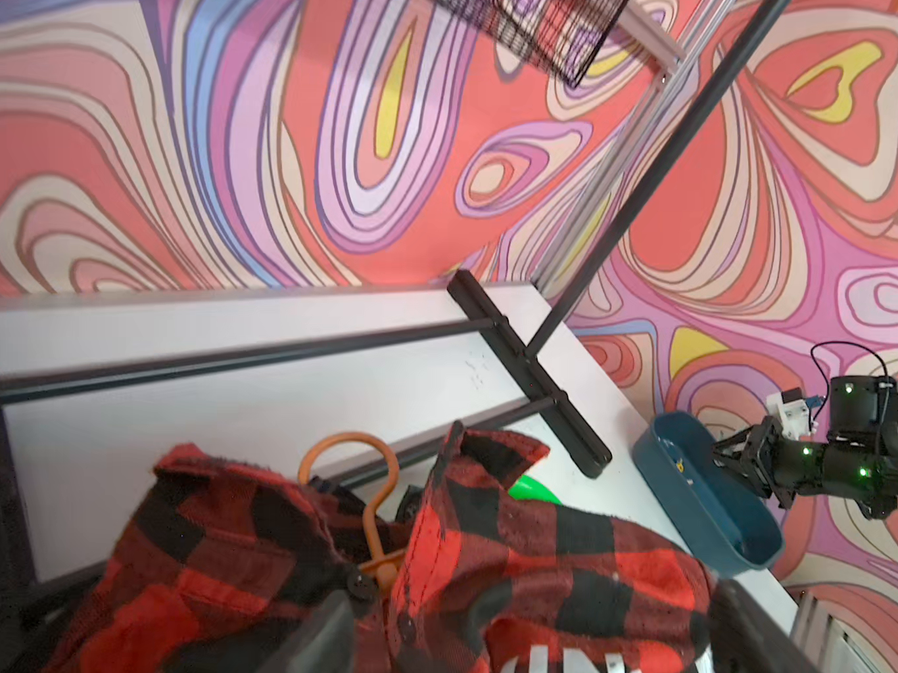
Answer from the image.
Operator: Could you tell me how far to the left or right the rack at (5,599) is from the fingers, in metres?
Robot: From here, 0.293 metres left.
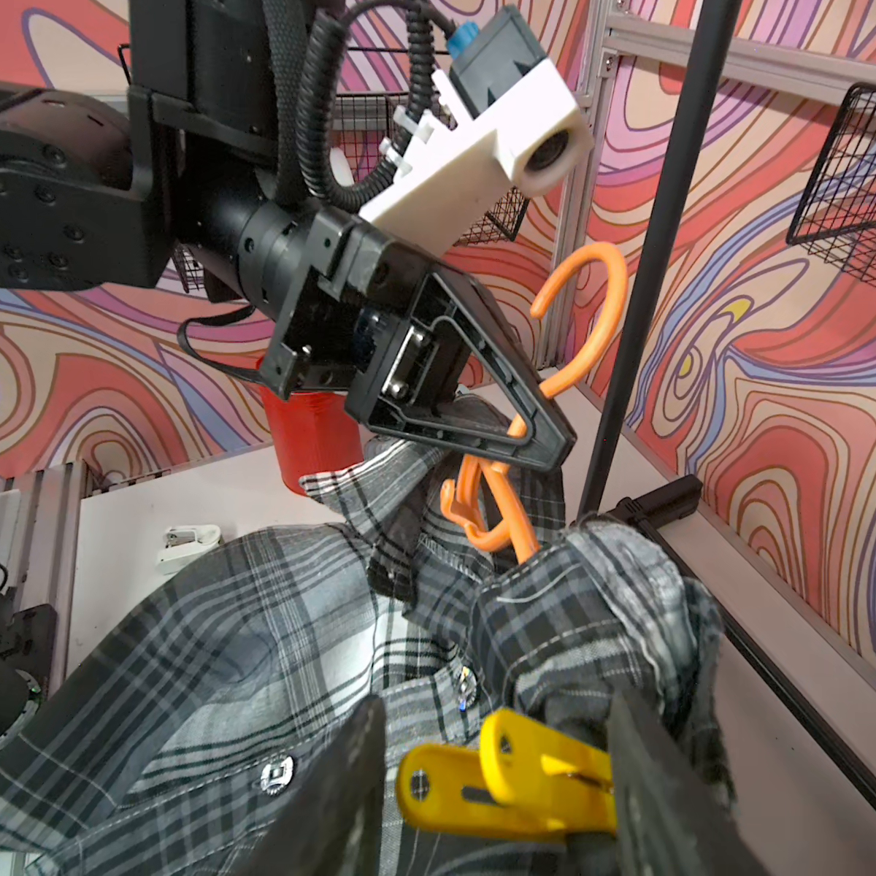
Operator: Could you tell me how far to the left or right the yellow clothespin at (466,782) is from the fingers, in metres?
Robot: From here, 0.011 metres left.
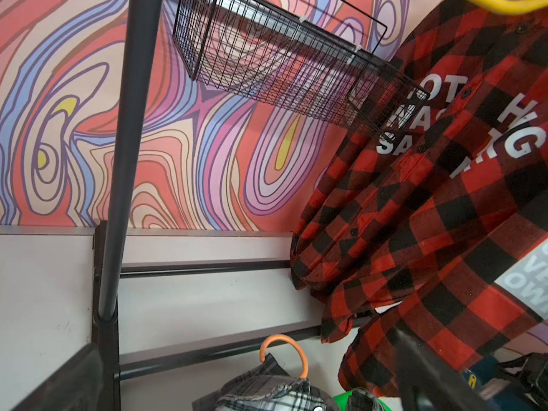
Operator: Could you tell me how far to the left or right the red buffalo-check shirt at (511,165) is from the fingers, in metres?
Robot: From here, 0.326 metres right.
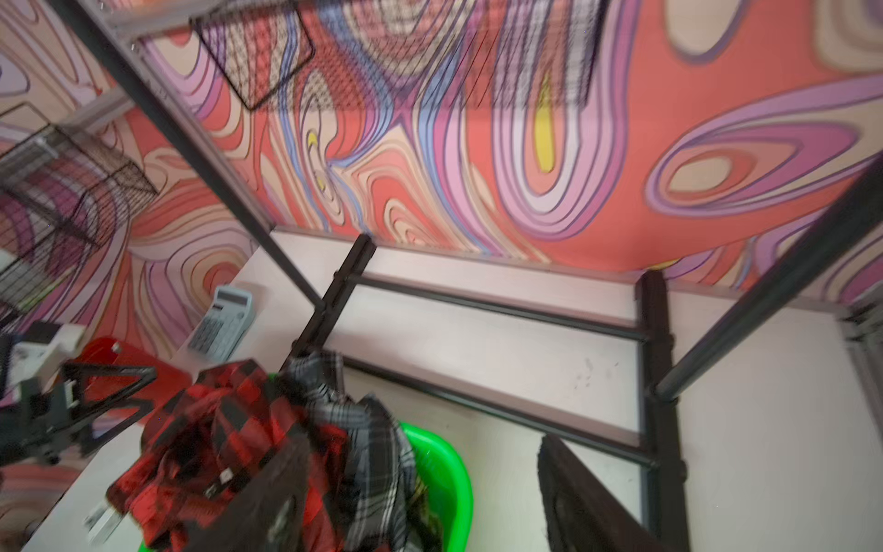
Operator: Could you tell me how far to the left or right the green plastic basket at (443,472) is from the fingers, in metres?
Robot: From here, 0.013 metres right.
